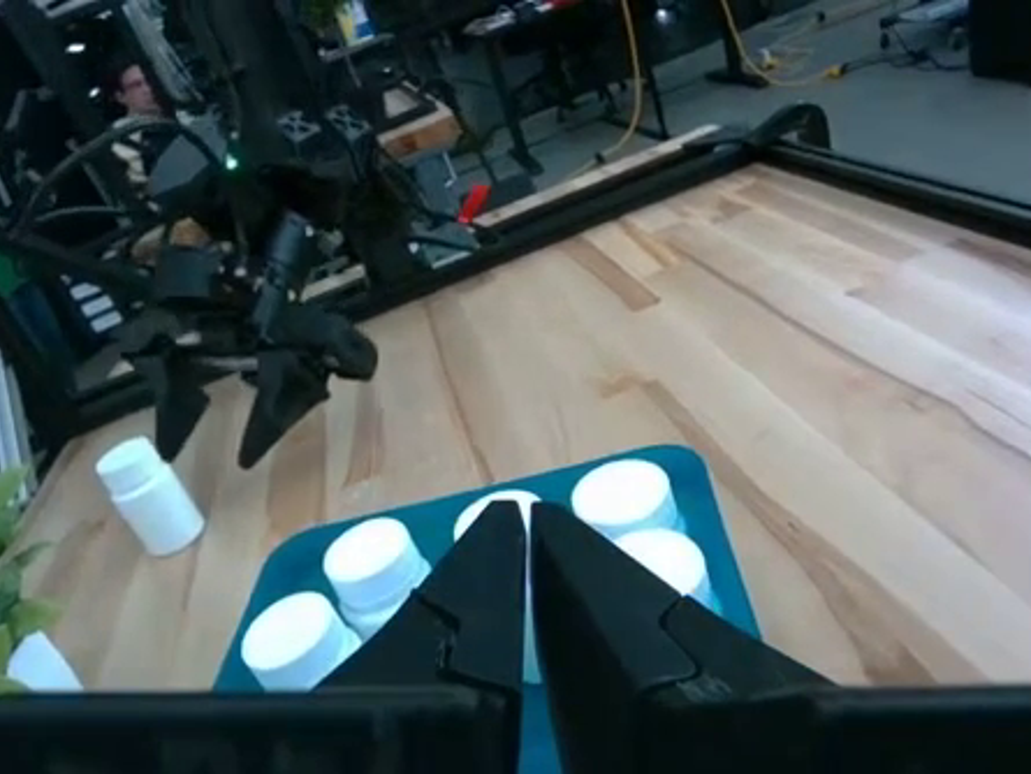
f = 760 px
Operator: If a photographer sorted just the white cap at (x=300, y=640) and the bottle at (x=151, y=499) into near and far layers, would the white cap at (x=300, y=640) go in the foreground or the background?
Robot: the foreground
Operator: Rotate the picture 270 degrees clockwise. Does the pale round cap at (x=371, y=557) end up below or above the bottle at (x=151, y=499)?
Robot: above
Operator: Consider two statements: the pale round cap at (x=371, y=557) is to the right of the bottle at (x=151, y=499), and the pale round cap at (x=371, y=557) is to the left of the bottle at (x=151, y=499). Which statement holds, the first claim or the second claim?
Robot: the first claim
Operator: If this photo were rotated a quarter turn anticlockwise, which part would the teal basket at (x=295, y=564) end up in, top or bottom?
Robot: bottom
